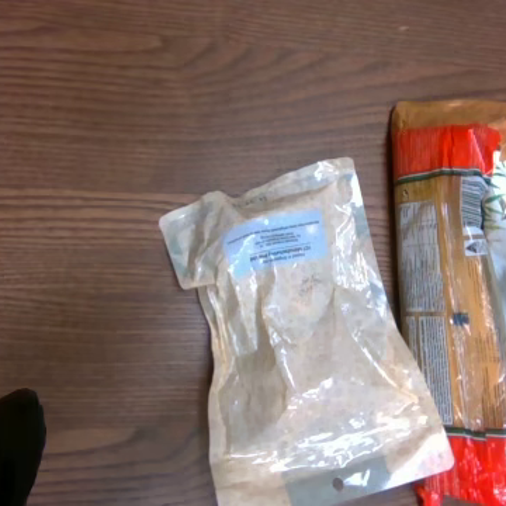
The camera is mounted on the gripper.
Question: Does the pale blue label seen at 284,238 fit in 6 centimetres of space side to side? Answer in JSON.
Answer: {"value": true}

Question: In this picture, how far from the camera is the black barcode seen at 472,182? I need it in centimetres. Answer in JSON.
Answer: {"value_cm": 31.3}

Question: Tell me the distance from the camera to the pale blue label seen at 284,238. I need it in centimetres. Answer in JSON.
Answer: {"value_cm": 31.2}

